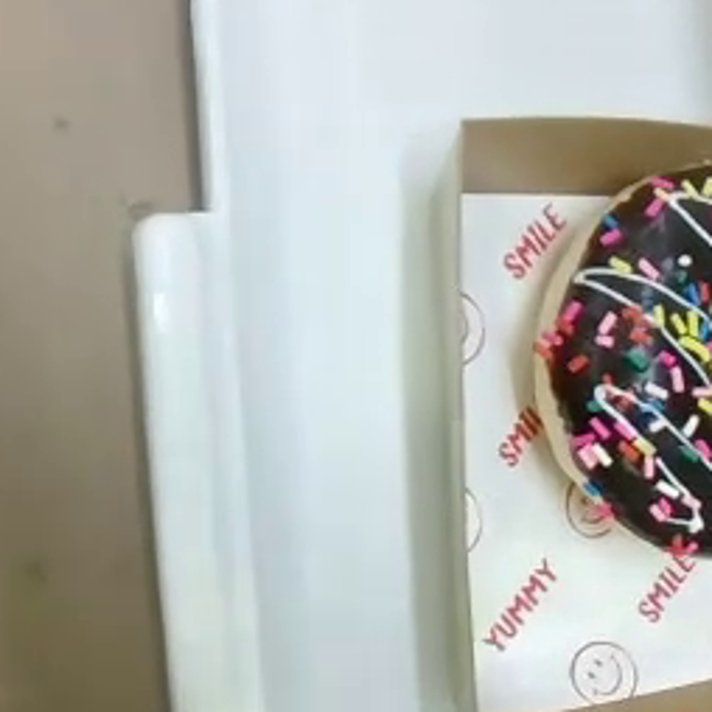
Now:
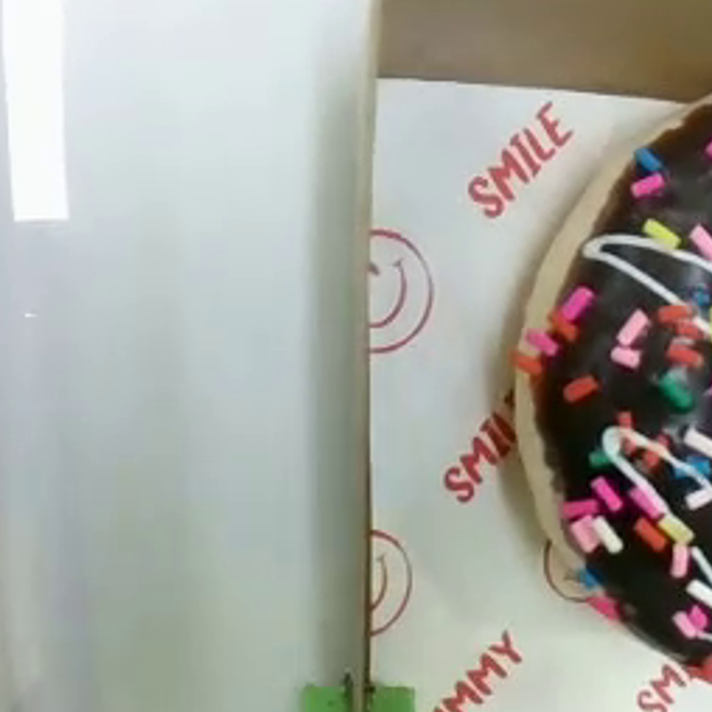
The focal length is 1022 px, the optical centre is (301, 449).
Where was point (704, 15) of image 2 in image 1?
out of view
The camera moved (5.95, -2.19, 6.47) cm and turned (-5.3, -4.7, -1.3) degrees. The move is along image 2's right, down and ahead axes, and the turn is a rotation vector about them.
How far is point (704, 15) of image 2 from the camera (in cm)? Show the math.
In image 1: out of view, so can't triangulate
Depth by eye ≈ 13.5 cm
